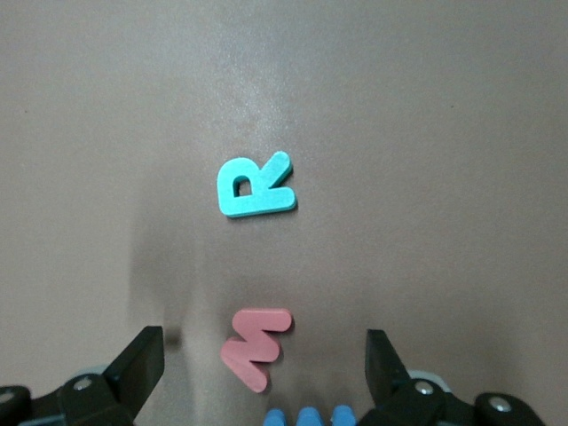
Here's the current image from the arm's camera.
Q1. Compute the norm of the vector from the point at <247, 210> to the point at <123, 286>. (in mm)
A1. ~69 millimeters

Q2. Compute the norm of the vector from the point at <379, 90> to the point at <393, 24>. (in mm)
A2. ~34 millimeters

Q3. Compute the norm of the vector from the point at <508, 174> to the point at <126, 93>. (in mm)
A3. ~184 millimeters

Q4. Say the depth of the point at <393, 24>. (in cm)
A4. ~16.2 centimeters

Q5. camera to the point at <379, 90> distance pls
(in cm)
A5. ~16.0 centimeters

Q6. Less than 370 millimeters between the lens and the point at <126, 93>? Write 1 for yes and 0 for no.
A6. 1

